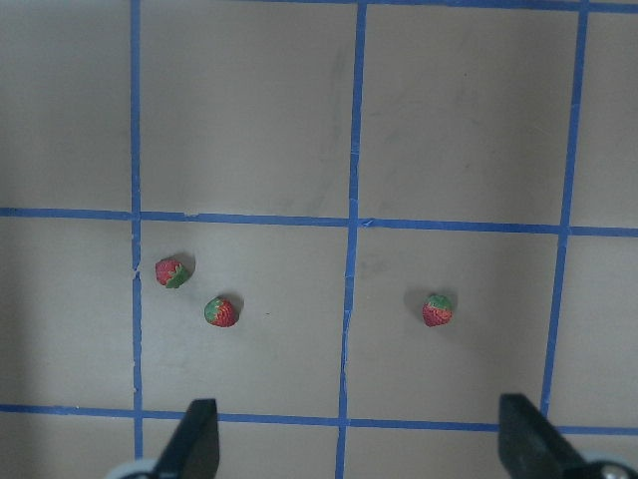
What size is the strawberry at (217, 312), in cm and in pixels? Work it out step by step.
True size ≈ 3.2 cm
Edge pixels: (204, 312), (234, 312)
Apparent size = 234 − 204 = 30 px
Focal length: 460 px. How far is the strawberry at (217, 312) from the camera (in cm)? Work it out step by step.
Depth = focal length × true size ÷ apparent size = 460 × 3.2 ÷ 30 = 49.1 cm
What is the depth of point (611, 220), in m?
0.515
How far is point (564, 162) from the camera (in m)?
0.508
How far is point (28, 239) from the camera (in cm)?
52.5
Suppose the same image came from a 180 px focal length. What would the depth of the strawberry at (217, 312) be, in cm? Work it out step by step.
Depth = focal length × true size ÷ apparent size = 180 × 3.2 ÷ 30 = 19.2 cm
